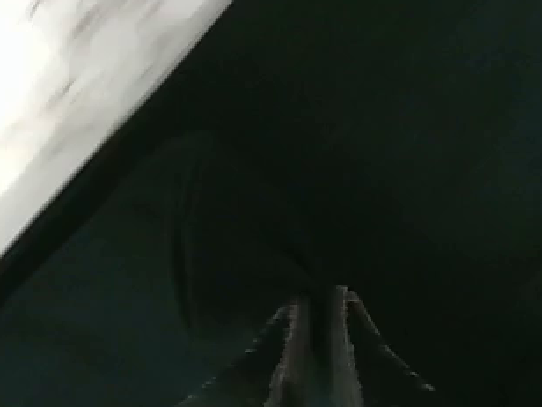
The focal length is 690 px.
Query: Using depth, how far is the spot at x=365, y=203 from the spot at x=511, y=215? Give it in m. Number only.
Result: 0.053
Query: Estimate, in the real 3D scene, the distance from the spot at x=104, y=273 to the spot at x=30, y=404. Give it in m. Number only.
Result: 0.046
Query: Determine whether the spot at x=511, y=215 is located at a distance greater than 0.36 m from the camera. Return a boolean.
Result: false
